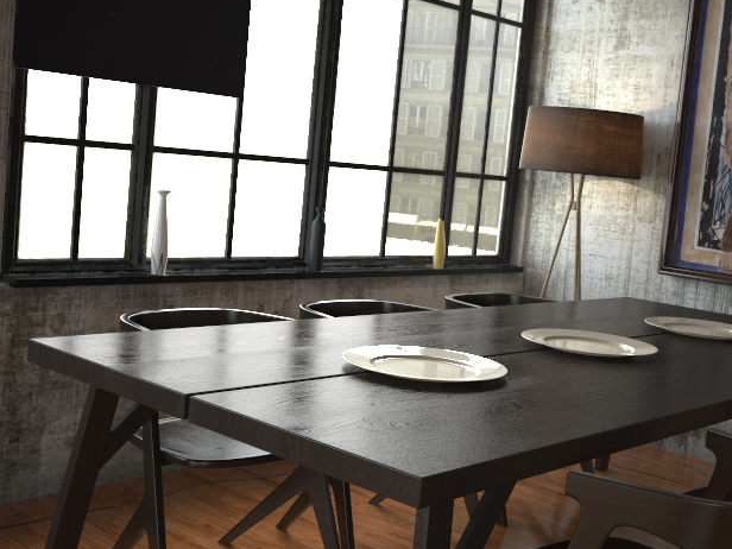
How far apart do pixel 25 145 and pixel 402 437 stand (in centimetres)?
279

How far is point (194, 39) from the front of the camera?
508 centimetres

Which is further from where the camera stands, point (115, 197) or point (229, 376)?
point (115, 197)

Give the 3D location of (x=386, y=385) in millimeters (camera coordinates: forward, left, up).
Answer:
(3076, -62, -324)

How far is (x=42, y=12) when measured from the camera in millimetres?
4500

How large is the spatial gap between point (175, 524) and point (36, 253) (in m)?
1.34

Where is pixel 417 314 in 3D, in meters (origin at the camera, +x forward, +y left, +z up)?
(4.56, -0.22, -0.17)

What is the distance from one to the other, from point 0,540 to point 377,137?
122 inches

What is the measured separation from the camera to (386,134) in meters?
6.27

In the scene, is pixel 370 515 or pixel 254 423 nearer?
pixel 254 423

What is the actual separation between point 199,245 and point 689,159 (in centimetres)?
305

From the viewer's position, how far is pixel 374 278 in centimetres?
622

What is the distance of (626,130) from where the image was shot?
6.19 metres

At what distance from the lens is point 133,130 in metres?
5.01

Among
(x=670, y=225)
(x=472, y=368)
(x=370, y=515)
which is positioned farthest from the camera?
(x=670, y=225)

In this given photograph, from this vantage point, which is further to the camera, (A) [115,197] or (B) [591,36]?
(B) [591,36]

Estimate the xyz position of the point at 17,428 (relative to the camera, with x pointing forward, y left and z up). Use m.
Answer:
(4.68, 1.52, -0.67)

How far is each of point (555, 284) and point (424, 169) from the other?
4.30 feet

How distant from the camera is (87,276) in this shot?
4812 millimetres

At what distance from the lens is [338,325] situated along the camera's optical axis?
13.4 feet

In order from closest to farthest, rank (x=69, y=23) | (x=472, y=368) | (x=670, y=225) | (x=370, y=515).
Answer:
1. (x=472, y=368)
2. (x=69, y=23)
3. (x=370, y=515)
4. (x=670, y=225)

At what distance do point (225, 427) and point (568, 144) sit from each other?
13.2 feet

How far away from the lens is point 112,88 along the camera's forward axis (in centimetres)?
489
